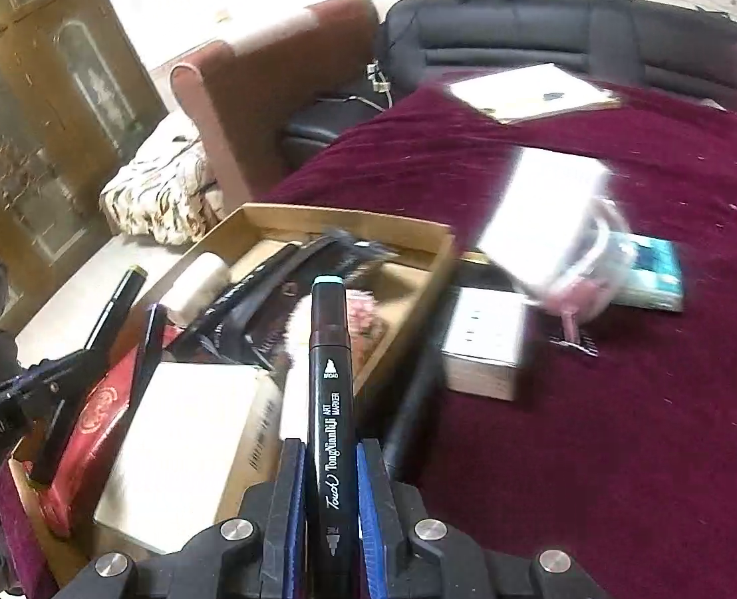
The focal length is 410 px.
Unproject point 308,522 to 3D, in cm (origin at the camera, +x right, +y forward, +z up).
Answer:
(-1.6, 9.9, -6.1)

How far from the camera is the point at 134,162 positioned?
226.8cm

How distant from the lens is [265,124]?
133.1 cm

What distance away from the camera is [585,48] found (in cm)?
103.4

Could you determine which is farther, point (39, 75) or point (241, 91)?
point (39, 75)

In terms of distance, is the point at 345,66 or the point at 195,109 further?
the point at 345,66

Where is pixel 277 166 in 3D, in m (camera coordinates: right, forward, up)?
(-0.329, 1.443, 0.503)

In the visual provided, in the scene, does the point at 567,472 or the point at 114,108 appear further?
the point at 114,108

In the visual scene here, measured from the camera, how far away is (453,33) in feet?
4.16

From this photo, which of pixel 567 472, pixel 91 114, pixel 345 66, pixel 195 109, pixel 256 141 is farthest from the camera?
pixel 91 114

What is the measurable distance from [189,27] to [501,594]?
10.211 ft

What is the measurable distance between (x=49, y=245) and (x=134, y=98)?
4.400 feet

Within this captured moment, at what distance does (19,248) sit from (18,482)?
2.98 m

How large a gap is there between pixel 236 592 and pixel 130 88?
11.635 feet

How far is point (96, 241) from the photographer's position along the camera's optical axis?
103.45 inches

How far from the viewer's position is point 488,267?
0.827 feet

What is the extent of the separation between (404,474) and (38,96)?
331.2cm

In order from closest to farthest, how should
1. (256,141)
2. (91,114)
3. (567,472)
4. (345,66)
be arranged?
(567,472) → (256,141) → (345,66) → (91,114)

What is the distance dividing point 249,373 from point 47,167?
3146 millimetres

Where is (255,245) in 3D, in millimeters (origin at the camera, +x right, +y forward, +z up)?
(-105, 370, 51)

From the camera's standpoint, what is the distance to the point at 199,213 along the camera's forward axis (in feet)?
5.18

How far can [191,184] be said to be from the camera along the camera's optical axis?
1.49 meters

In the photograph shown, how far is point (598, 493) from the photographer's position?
155 mm
